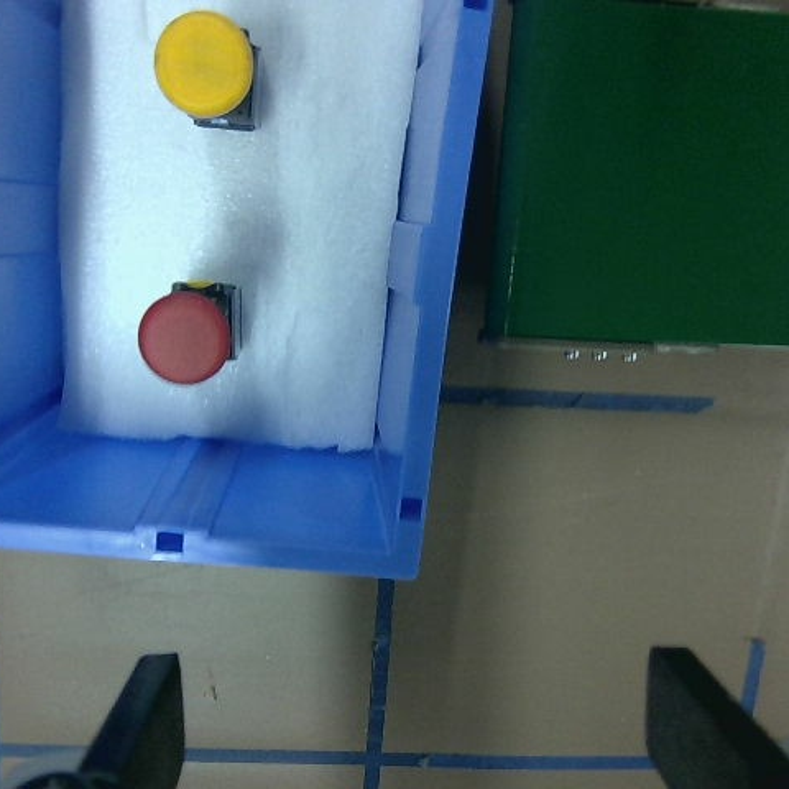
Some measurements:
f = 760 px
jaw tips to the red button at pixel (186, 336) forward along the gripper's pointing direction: 0.161 metres
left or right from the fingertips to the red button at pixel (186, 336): left
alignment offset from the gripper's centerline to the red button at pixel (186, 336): 0.081 metres left, 0.065 metres up
